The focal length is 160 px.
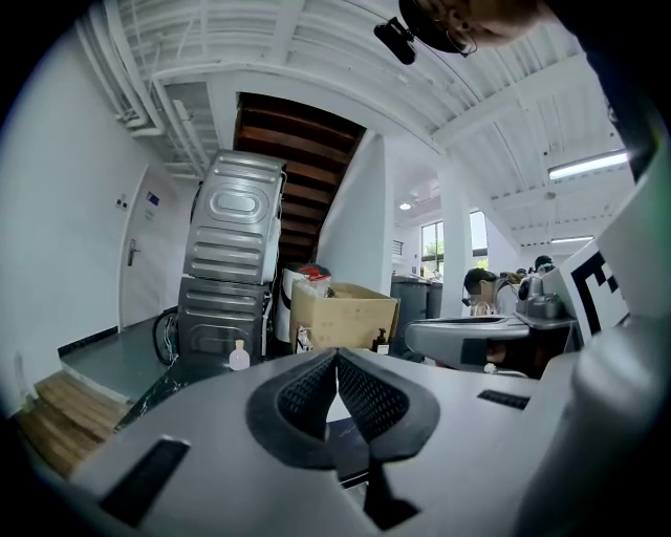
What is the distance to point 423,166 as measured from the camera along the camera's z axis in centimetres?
169.2

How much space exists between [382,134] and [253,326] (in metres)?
1.94

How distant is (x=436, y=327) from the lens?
0.11 meters

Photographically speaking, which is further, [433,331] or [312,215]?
[312,215]

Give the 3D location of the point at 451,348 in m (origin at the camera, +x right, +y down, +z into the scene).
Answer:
(0.084, 0.057, 0.092)

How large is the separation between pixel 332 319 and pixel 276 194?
81.3cm

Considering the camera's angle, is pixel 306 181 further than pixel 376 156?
Yes

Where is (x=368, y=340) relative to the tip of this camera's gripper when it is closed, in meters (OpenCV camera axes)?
(0.175, 0.340, 0.712)

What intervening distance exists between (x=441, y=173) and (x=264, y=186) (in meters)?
1.96

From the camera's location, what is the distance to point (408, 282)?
1377 mm

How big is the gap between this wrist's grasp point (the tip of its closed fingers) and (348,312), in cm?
67.7

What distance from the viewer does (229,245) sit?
2.585 ft

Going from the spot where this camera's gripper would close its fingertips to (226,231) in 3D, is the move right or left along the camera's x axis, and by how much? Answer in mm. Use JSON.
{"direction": "left", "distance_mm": 621}

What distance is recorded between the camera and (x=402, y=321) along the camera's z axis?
137.8 cm

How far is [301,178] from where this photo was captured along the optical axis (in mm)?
1697

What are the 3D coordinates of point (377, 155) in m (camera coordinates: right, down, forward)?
(0.413, -1.105, 1.318)

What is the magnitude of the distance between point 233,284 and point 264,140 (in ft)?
4.74

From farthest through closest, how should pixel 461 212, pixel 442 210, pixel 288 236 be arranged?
pixel 288 236, pixel 442 210, pixel 461 212

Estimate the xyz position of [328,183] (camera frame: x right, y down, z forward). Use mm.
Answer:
(-80, -1030, 1748)

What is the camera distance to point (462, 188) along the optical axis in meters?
1.40

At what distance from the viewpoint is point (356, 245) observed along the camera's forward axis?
1.53 m

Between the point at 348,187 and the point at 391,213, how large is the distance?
0.96m

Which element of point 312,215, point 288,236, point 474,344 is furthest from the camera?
point 288,236

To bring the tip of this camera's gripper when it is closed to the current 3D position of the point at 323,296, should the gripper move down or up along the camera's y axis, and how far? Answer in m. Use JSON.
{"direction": "down", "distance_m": 0.113}

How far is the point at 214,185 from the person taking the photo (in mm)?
743

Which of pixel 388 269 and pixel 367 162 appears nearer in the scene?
pixel 388 269

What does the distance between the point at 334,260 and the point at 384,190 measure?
1.06 metres
